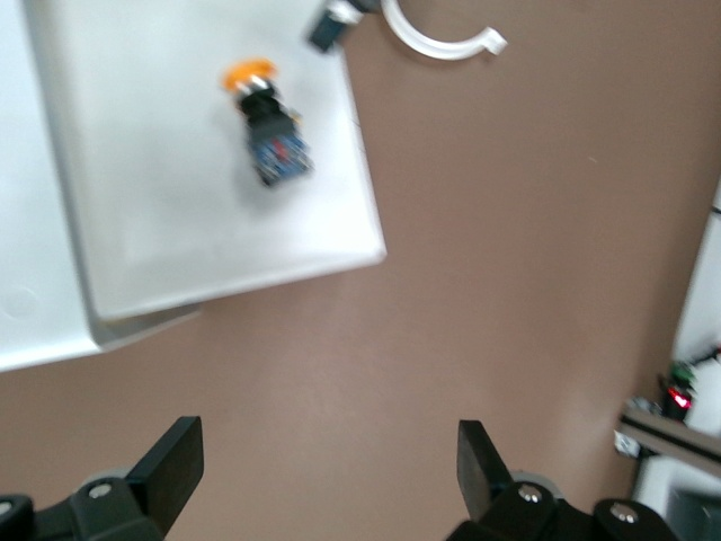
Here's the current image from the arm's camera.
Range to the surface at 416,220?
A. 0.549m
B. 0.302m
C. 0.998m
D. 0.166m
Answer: A. 0.549m
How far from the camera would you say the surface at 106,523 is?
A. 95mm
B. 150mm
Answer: A. 95mm
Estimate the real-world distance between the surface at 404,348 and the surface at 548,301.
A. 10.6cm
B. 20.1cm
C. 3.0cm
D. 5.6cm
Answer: B. 20.1cm
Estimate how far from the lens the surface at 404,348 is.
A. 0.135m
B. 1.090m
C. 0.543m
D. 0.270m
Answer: C. 0.543m
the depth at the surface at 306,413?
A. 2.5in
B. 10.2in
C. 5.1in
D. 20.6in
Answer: D. 20.6in
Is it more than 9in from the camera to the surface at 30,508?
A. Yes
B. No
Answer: B. No
